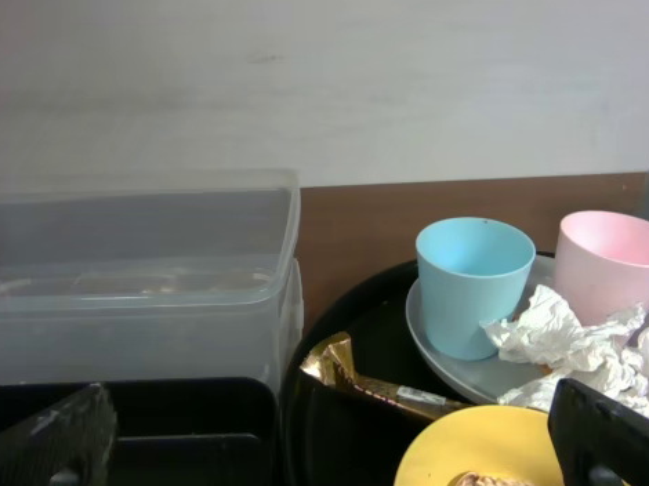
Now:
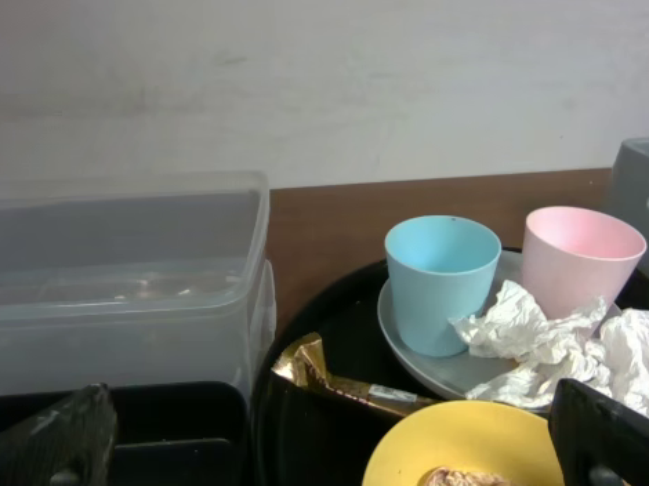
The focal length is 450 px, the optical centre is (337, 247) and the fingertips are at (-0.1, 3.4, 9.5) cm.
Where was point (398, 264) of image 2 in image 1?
[429, 265]
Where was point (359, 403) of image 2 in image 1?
[388, 404]
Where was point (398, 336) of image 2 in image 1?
[426, 338]
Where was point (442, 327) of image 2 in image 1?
[472, 331]
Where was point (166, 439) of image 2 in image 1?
[195, 433]
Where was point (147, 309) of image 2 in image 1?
[177, 304]
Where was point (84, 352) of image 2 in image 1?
[117, 345]
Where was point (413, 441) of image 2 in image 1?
[443, 444]
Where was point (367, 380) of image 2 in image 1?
[396, 381]
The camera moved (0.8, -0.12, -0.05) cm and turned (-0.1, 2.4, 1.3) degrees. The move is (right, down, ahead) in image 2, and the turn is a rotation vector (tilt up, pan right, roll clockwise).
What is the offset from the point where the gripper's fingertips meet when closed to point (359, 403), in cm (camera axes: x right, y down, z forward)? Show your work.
Match in image 1: (388, 404)
Lens distortion: small
Without the rotation = (388, 404) rotated by (0.1, -2.4, -1.3) degrees = (372, 402)
Parallax in x = 372 − 359 = 13 px
Pixels from centre = 372 − 337 = 35 px
Depth = (focal length × move right − pixels from centre × move ahead) / parallax = (450 × 0.8 − 35 × (-0.05)) / 13 = (360 − (-1.75)) / 13 = 361.75 / 13 = 27.8 cm
Right of the camera = (x − centre x) × depth / focal length = (359 − 337) × 27.8 / 450 = 1.4 cm
Down from the camera = (y − centre y) × depth / focal length = (403 − 247) × 27.8 / 450 = 9.6 cm
From the fingertips = (right, down, depth) − fingertips = (1.4, 9.6, 27.8) − (-0.1, 3.4, 9.5) = (1.5, 6.2, 18.3) cm
Would closing now pinch that exact spot? no
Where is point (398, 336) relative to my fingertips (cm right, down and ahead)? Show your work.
Match in image 1: (426, 338)
Lens distortion: small
Without the rotation = (426, 338) rotated by (0.1, -2.4, -1.3) degrees = (409, 335)
Parallax in x = 409 − 398 = 11 px
Pixels from centre = 409 − 337 = 72 px
Depth = (focal length × move right − pixels from centre × move ahead) / parallax = (450 × 0.8 − 72 × (-0.05)) / 11 = (360 − (-3.6)) / 11 = 363.6 / 11 = 33.1 cm
Right of the camera = (x − centre x) × depth / focal length = (398 − 337) × 33.1 / 450 = 4.5 cm
Down from the camera = (y − centre y) × depth / focal length = (336 − 247) × 33.1 / 450 = 6.5 cm
From the fingertips = (right, down, depth) − fingertips = (4.5, 6.5, 33.1) − (-0.1, 3.4, 9.5) = (4.6, 3.1, 23.6) cm
Would closing now pinch that exact spot? no
